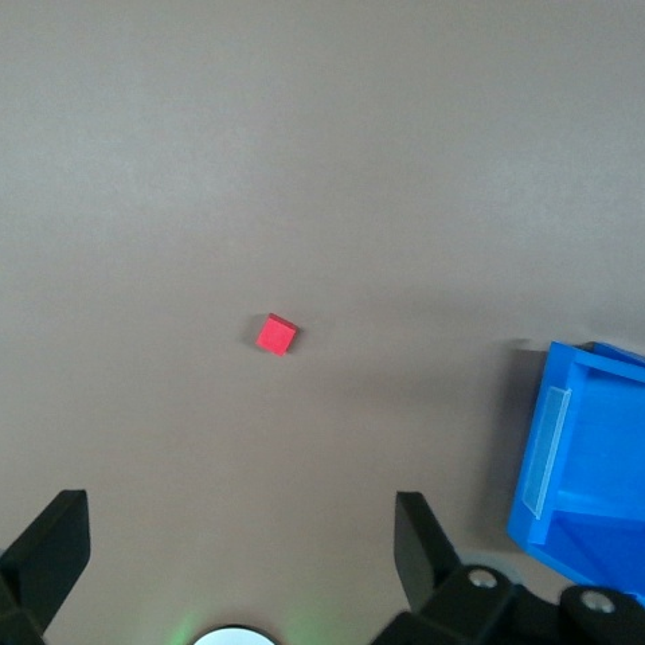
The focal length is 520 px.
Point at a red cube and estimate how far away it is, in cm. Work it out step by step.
Position in the image: (276, 336)
Opposite edges: (268, 351), (284, 319)
Size in the image = sqrt((284 - 268)**2 + (351 - 319)**2) = 36 px
True size ~ 4.2 cm
Depth = focal length * true size / size in the image = 520 * 4.2 / 36 = 60.7 cm
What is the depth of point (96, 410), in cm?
67.5
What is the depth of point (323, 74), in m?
0.585
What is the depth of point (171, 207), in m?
0.621
